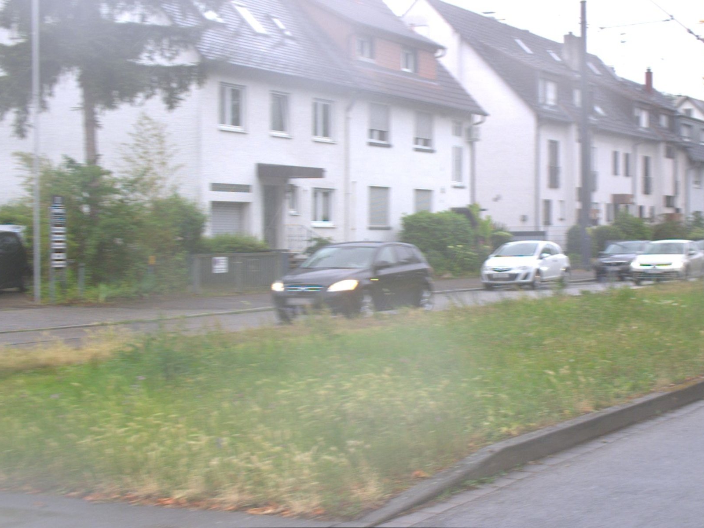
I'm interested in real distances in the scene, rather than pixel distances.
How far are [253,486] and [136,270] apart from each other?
27.7 meters

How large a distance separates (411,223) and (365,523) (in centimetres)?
4710

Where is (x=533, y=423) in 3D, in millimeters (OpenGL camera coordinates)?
(1245, -1085, -10343)

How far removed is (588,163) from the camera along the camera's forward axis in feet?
234

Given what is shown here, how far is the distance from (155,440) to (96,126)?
36.7 m

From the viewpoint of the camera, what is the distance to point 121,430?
8794 millimetres

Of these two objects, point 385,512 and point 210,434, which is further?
point 210,434

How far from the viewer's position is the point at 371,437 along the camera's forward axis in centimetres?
871

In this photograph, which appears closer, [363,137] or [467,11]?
[363,137]

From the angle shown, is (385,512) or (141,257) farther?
(141,257)

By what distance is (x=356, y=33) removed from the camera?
52472mm

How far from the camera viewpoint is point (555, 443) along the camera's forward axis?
9843 mm

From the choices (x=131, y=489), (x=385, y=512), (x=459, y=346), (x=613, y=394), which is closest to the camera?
(x=385, y=512)

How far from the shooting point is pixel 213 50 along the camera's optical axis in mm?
42441

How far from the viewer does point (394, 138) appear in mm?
53418

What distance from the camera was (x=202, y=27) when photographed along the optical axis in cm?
3753

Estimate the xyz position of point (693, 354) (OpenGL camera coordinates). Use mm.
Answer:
(3329, -877, -14732)

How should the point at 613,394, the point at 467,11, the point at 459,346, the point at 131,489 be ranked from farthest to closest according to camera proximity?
the point at 467,11 > the point at 459,346 > the point at 613,394 > the point at 131,489

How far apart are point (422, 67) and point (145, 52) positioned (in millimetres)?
23410

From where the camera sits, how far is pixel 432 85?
56457 mm

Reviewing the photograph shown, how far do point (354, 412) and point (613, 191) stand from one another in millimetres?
67576

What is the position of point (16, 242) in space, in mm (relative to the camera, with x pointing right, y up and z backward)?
(-8095, 512, -36397)

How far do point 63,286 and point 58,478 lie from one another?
87.0ft
